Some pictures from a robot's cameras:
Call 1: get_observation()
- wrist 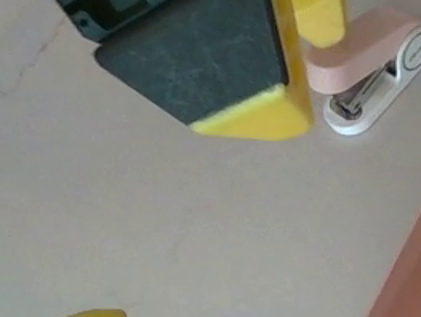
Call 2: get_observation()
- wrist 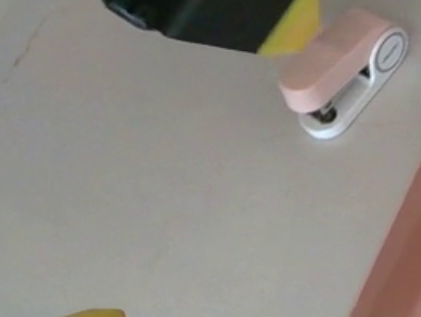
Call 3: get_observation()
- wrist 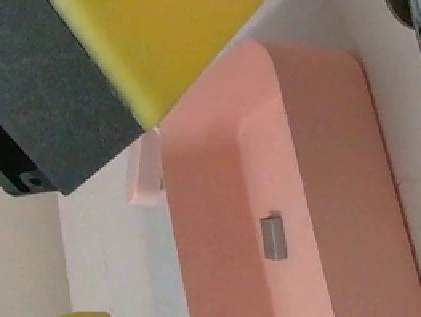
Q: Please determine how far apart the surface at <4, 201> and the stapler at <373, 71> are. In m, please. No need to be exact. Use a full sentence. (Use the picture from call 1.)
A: As the crow flies, the surface at <4, 201> to the stapler at <373, 71> is 0.25 meters.
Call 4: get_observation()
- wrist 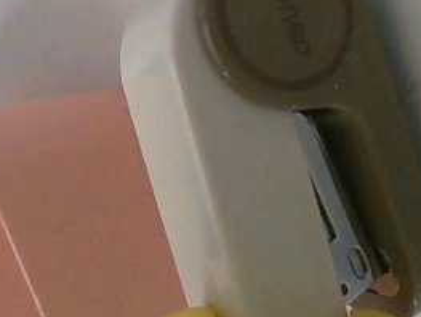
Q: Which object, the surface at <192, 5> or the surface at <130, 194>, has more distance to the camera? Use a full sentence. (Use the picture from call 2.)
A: Given the surface at <192, 5> and the surface at <130, 194>, the farther one from the lens is the surface at <130, 194>.
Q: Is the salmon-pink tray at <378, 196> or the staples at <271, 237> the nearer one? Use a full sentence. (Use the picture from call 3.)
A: Of the salmon-pink tray at <378, 196> and the staples at <271, 237>, the camera is closer to the salmon-pink tray.
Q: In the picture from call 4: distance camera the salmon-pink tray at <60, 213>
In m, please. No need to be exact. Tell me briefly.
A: The salmon-pink tray at <60, 213> sits 0.13 meters from the camera.
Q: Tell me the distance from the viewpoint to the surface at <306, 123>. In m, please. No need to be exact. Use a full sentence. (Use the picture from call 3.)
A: The range from the camera to the surface at <306, 123> is 0.21 meters.
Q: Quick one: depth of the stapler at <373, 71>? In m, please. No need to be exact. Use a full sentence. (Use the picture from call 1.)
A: The stapler at <373, 71> has a depth from the camera of 0.30 meters.
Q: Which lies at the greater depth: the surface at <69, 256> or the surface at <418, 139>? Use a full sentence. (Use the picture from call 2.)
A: Comparing the surface at <69, 256> with the surface at <418, 139>, the object at greater depth is the surface at <69, 256>.
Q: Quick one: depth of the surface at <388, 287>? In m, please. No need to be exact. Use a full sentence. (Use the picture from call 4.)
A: From where the picture was taken, the surface at <388, 287> is about 0.10 meters away.
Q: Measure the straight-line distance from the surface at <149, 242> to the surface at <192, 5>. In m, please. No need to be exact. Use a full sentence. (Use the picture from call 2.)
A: The segment joining the surface at <149, 242> and the surface at <192, 5> has a length of 0.16 meters.
